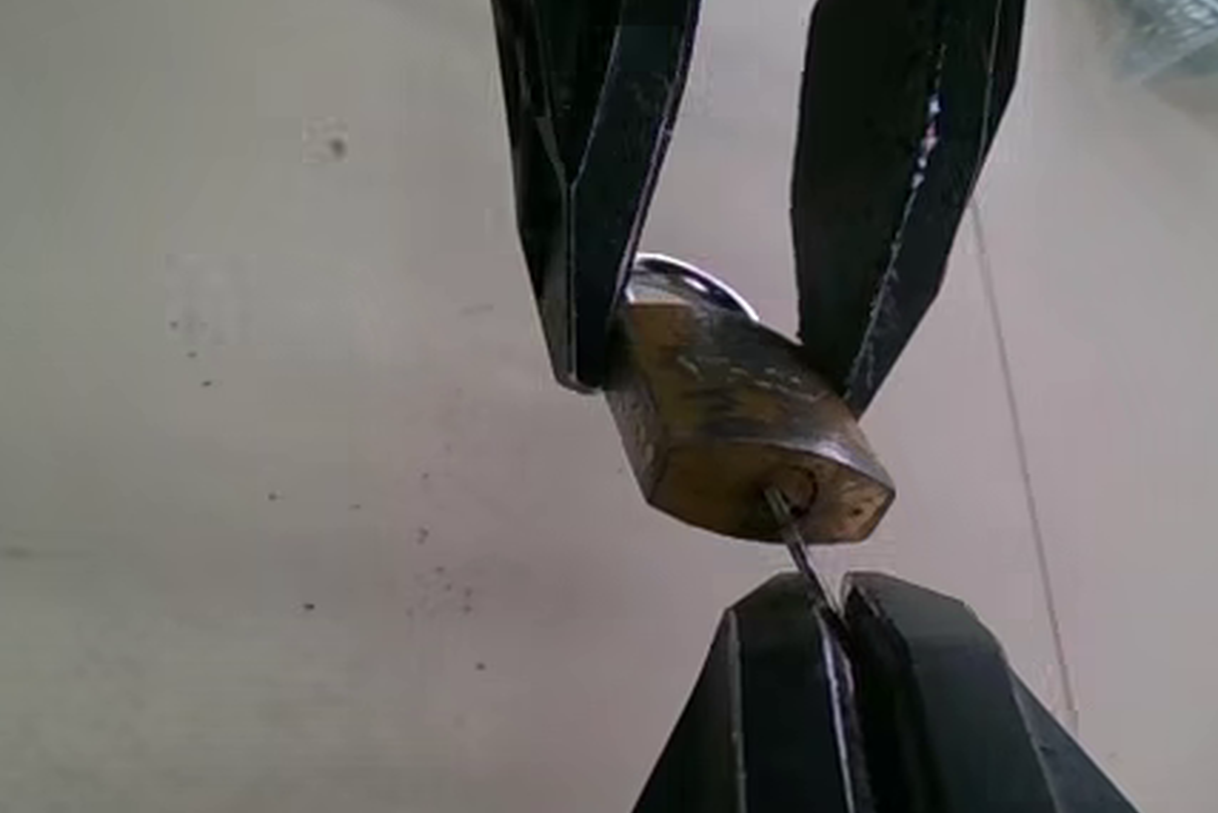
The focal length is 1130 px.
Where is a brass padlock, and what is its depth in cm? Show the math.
Pixel: (723, 415)
Endpoints: (608, 392), (876, 459)
Span in pixels = sqrt((876 - 608)^2 + (459 - 392)^2) = 276 px
True span: about 2.6 cm
Distance = focal length * true span / span in pixels = 1130 * 2.6 / 276 = 10.6 cm
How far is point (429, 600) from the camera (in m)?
0.184
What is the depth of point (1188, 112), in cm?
44.7
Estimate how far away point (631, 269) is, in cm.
10.6
